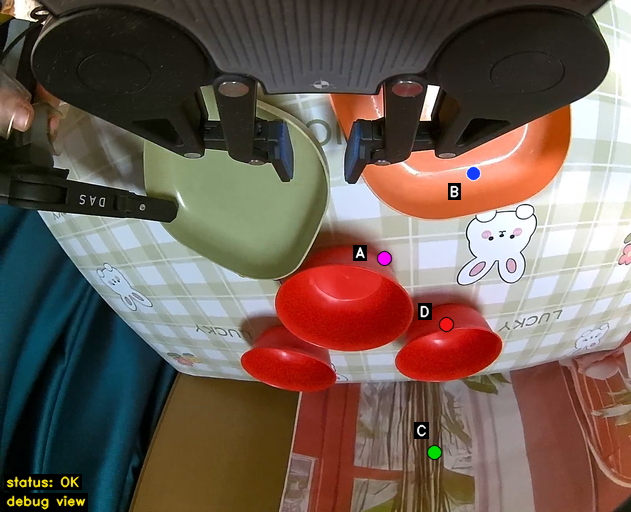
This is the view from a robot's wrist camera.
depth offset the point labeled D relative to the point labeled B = 2.7 inches
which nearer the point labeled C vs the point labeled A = the point labeled A
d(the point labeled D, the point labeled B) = 5.6 inches
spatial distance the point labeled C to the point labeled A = 13.6 inches
